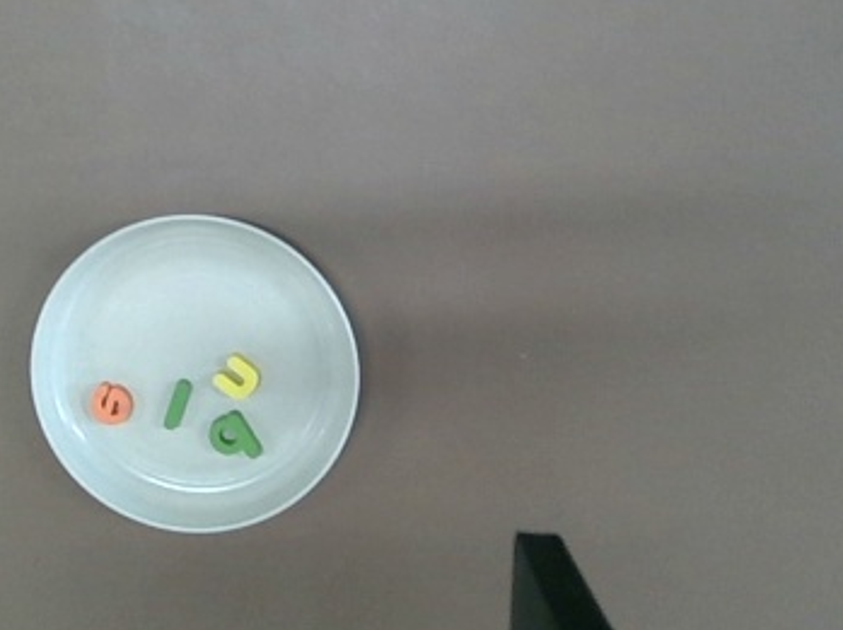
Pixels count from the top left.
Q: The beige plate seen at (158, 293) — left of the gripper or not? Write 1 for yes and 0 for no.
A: 1
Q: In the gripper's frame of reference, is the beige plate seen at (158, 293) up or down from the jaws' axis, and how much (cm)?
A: down by 3.9
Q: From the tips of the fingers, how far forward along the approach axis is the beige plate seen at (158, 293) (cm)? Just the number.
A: 41.4
